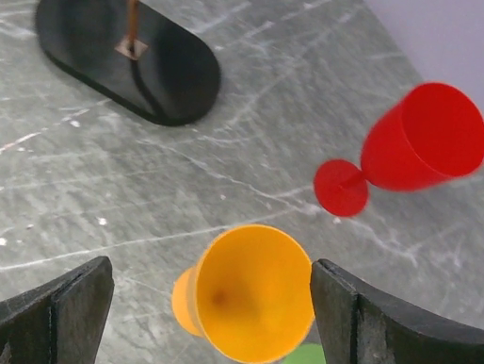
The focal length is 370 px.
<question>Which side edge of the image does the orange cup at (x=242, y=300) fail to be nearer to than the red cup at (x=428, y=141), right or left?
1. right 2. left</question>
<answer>1</answer>
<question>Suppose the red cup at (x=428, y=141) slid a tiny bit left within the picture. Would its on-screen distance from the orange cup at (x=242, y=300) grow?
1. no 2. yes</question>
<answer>1</answer>
